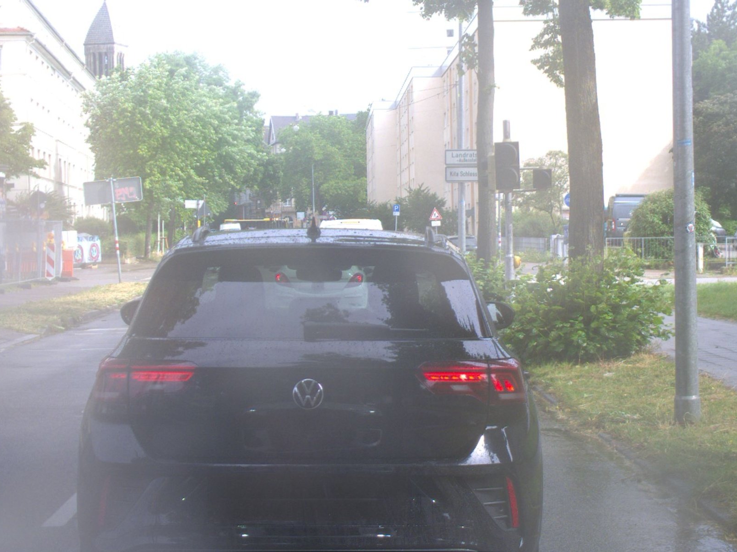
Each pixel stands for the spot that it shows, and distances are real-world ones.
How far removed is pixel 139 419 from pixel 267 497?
20.5 inches

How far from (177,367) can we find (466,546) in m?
1.17

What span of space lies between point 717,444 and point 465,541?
6.04m

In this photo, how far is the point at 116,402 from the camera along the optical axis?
5469 mm

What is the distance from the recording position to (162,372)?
5436 mm

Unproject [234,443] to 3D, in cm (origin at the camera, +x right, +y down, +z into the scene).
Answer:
(-47, 58, 549)

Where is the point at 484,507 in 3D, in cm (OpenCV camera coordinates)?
(40, 80, 550)

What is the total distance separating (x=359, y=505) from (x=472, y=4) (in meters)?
23.3

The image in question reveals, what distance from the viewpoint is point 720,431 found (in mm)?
11976

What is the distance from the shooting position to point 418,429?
545 centimetres

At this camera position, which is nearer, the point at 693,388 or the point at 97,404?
the point at 97,404

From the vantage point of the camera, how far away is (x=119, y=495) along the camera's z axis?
555 cm

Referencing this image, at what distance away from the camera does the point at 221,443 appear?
546 cm

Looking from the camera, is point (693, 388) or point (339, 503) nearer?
point (339, 503)

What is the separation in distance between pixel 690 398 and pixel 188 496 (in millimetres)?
8944

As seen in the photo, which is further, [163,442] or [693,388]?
[693,388]

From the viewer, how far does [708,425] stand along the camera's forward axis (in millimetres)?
12070

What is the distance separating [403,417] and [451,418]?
6.7 inches

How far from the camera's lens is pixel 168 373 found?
18.2ft

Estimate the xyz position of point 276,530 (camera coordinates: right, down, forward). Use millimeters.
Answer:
(-312, 860, 5374)

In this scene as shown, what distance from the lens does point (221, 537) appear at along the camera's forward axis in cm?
547
